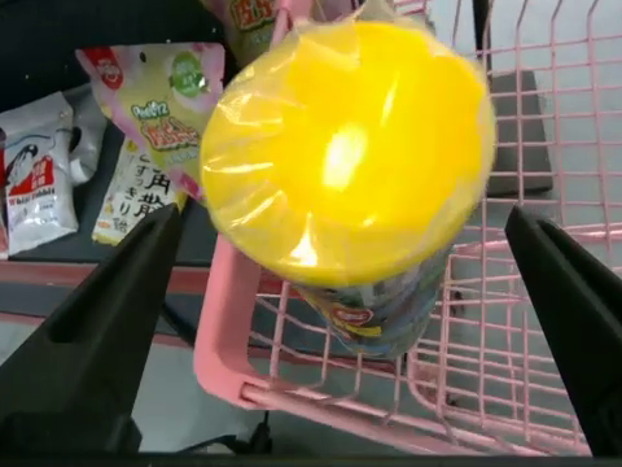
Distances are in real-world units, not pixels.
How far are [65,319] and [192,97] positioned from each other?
0.276 m

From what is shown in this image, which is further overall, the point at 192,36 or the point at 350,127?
the point at 192,36

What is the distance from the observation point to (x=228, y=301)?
0.197 meters

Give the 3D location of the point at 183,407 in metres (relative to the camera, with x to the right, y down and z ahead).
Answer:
(-0.301, 0.411, 0.996)

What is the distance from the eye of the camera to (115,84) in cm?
37.7

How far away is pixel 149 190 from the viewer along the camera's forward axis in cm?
51.8

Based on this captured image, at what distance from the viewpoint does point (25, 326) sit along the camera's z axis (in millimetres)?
1263

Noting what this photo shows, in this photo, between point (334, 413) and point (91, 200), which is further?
point (91, 200)

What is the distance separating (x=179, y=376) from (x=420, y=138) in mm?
1069

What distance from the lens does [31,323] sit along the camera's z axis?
116.9cm

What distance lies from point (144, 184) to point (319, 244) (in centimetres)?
49.0

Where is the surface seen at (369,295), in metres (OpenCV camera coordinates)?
(0.014, 0.015, 0.101)

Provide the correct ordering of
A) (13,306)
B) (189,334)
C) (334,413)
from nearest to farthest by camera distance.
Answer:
(334,413) < (189,334) < (13,306)

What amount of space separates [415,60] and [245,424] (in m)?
0.951

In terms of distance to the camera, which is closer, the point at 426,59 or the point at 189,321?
the point at 426,59

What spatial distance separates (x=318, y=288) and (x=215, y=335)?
0.110 m

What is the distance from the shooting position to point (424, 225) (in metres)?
0.079

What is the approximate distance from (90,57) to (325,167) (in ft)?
1.246

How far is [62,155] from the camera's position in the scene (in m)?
0.585

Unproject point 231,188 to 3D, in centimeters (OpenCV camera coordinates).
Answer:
(-1.7, -1.0, 9.1)

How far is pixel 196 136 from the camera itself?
36.4cm

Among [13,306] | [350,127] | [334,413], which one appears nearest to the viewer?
[350,127]

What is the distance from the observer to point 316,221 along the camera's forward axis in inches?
3.29
